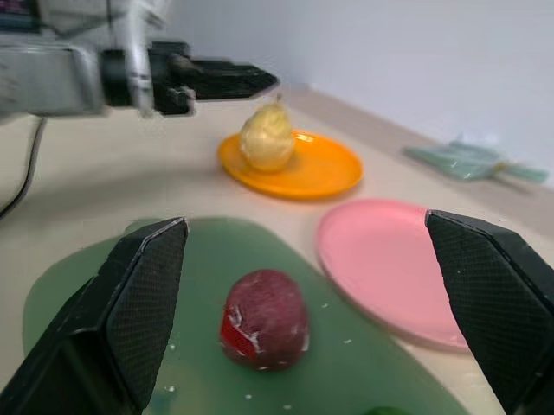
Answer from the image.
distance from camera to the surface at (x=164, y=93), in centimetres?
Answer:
Around 29.2 centimetres.
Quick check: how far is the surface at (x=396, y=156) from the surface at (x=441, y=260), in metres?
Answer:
I'd say 0.515 metres.
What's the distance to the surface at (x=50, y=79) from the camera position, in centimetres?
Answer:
It's 25.6 centimetres away.
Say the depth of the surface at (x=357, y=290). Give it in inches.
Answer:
It's 10.9 inches away.
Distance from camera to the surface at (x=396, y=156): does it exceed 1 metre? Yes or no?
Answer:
No.
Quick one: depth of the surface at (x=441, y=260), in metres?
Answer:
About 0.093 metres from the camera.
